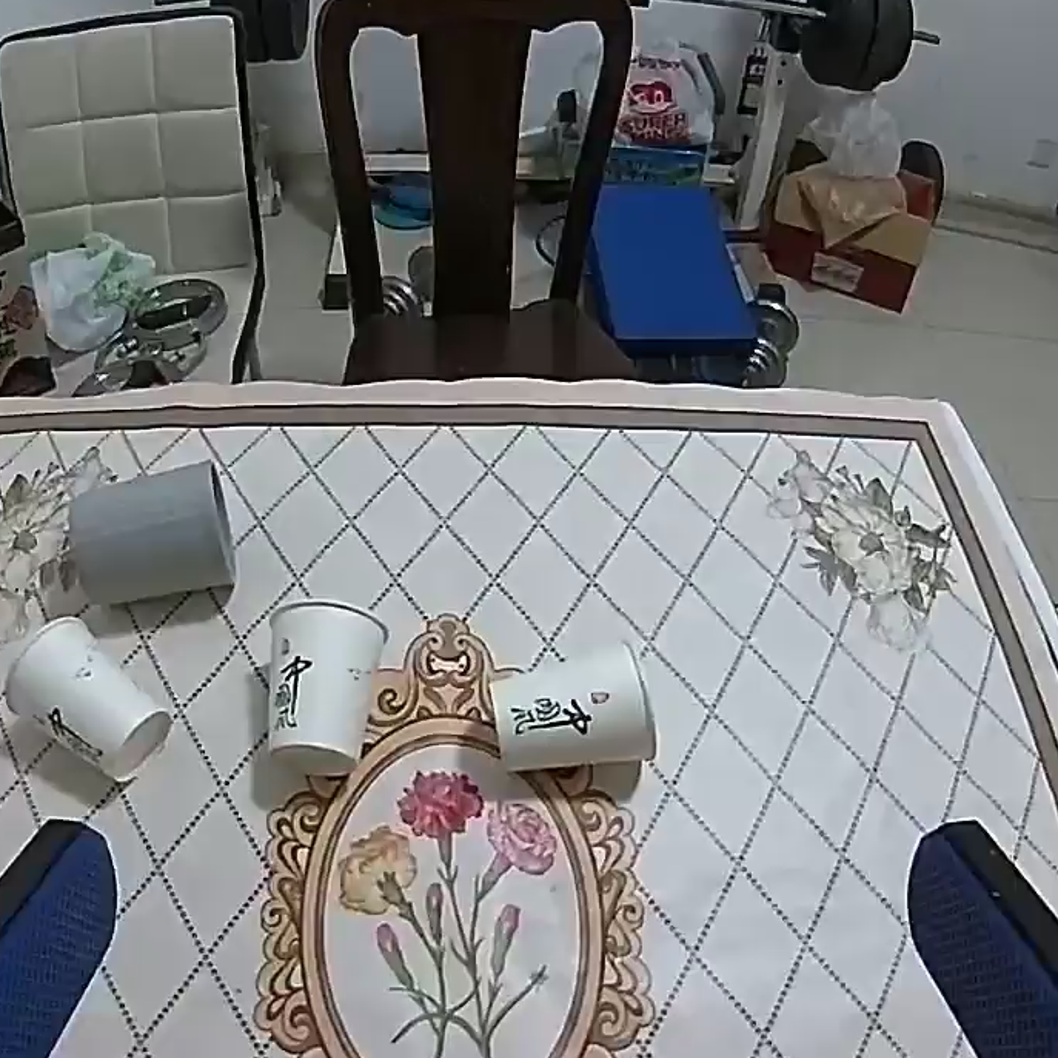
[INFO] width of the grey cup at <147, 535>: 7.8 centimetres
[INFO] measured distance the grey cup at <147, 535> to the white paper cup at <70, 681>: 11.2 centimetres
